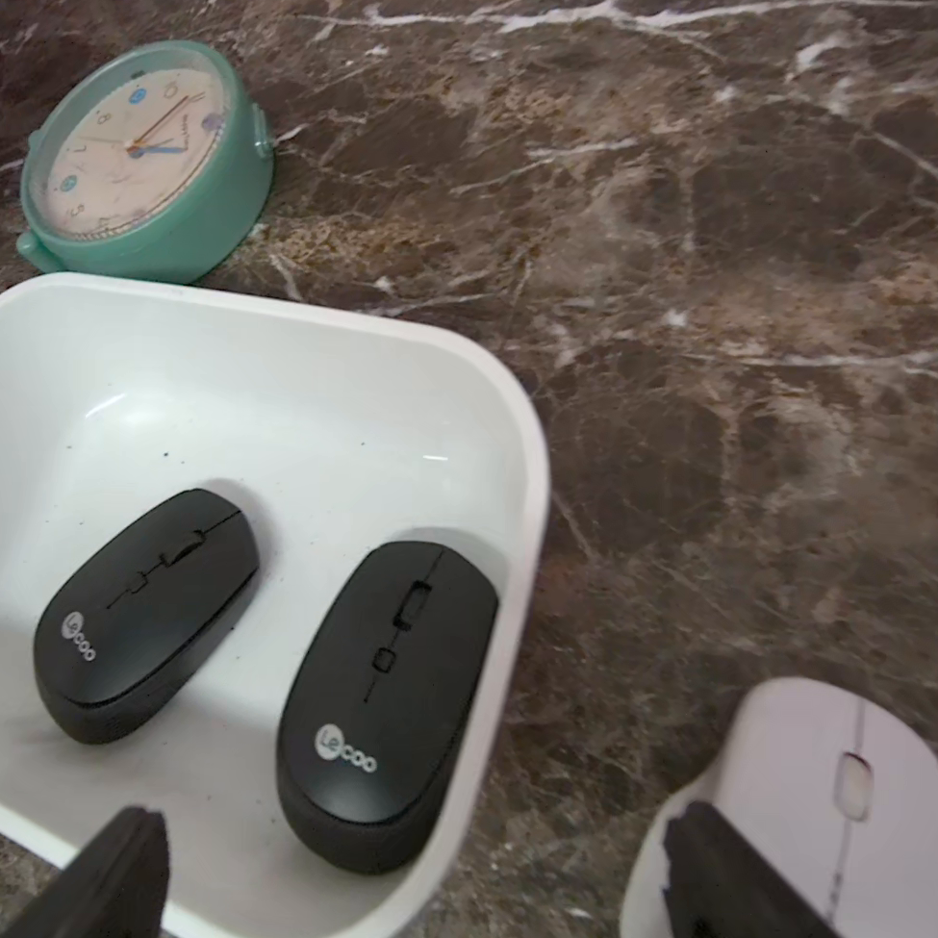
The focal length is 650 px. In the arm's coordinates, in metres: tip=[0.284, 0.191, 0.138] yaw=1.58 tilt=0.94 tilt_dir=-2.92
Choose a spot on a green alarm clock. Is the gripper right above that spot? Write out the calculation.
Green alarm clock: at (145, 171)
Spot straight below the gripper: (519, 824)
Error right in the image ~ -0.157 m
Error up in the image ~ 0.263 m
Image right, in the arm's axes = (cos(yaw), sin(yaw)) = (cos(1.58), sin(1.58)) = (-0.009, 1.000)
Image up, in the arm's axes = (-sin(yaw), cos(yaw)) = (-1.000, -0.009)
Move = error right * image right + error up * image up = -0.157 * (-0.009, 1.000) + 0.263 * (-1.000, -0.009) = (-0.262, -0.159) m
Goal = tip + move = (0.284, 0.191) + (-0.262, -0.159) = (0.022, 0.032) m
Distance to move = sqrt((-0.262)**2 + (-0.159)**2) = 0.306 m
Lined up (within 0.02 m)? 0.306 >= 0.02, so no
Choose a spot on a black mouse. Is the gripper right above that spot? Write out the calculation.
Black mouse: at (139, 616)
Spot straight below the gripper: (519, 824)
Error right in the image ~ -0.127 m
Error up in the image ~ 0.061 m
Image right, in the arm's axes = (cos(yaw), sin(yaw)) = (cos(1.58), sin(1.58)) = (-0.009, 1.000)
Image up, in the arm's axes = (-sin(yaw), cos(yaw)) = (-1.000, -0.009)
Move = error right * image right + error up * image up = -0.127 * (-0.009, 1.000) + 0.061 * (-1.000, -0.009) = (-0.060, -0.128) m
Goal = tip + move = (0.284, 0.191) + (-0.060, -0.128) = (0.224, 0.063) m
Distance to move = sqrt((-0.060)**2 + (-0.128)**2) = 0.141 m
Lined up (within 0.02 m)? 0.141 >= 0.02, so no
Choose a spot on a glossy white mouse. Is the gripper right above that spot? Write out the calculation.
Glossy white mouse: at (825, 780)
Spot straight below the gripper: (519, 824)
Error right in the image ~ 0.082 m
Error up in the image ~ 0.010 m
Image right, in the arm's axes = (cos(yaw), sin(yaw)) = (cos(1.58), sin(1.58)) = (-0.009, 1.000)
Image up, in the arm's axes = (-sin(yaw), cos(yaw)) = (-1.000, -0.009)
Move = error right * image right + error up * image up = 0.082 * (-0.009, 1.000) + 0.010 * (-1.000, -0.009) = (-0.011, 0.082) m
Goal = tip + move = (0.284, 0.191) + (-0.011, 0.082) = (0.273, 0.273) m
Distance to move = sqrt((-0.011)**2 + 0.082**2) = 0.083 m
Lined up (within 0.02 m)? 0.083 >= 0.02, so no
